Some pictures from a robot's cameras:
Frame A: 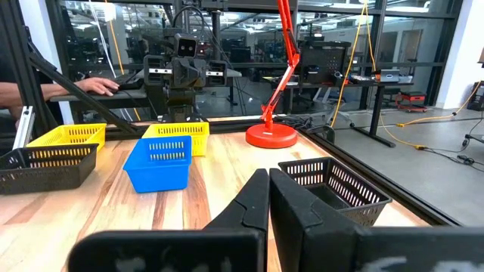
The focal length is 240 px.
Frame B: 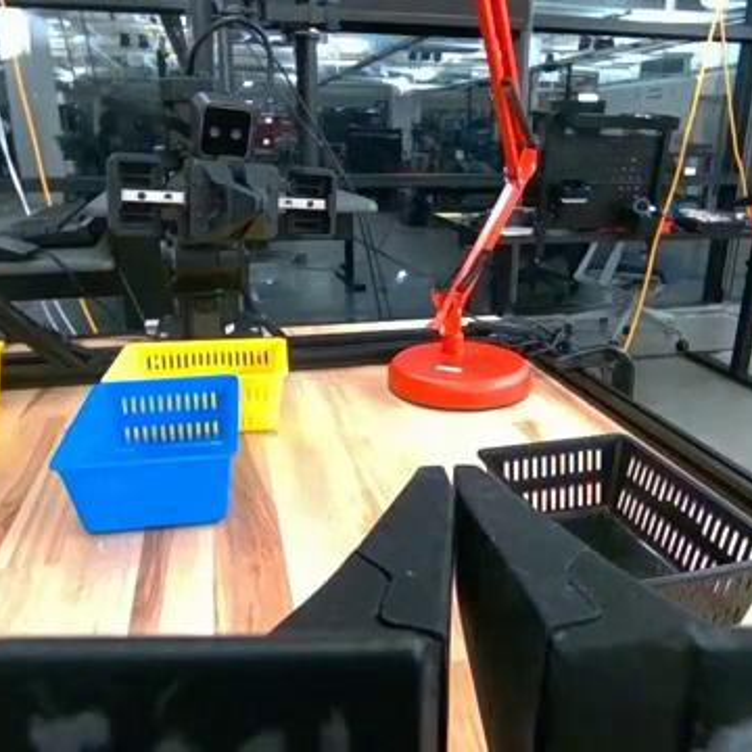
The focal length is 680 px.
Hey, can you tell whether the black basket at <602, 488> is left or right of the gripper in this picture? right
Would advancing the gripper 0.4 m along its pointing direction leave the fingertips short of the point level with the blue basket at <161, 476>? no
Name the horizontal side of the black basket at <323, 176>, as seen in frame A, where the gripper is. left
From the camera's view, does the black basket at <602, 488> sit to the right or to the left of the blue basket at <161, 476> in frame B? right
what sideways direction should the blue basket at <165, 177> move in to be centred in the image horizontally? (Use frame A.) right
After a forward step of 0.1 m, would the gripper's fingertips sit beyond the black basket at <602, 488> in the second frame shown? no
